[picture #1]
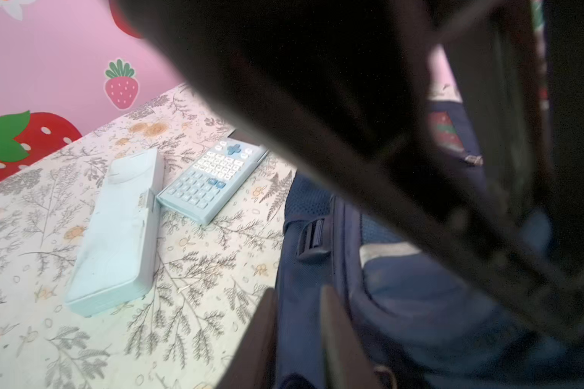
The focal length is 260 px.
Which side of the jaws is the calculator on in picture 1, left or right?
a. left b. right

a. left

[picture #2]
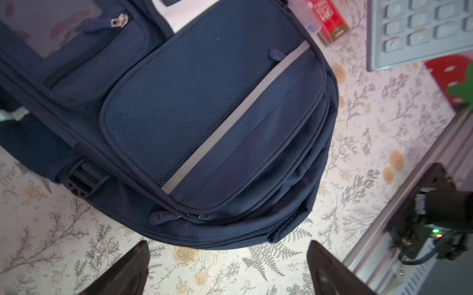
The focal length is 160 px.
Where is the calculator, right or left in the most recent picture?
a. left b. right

b. right

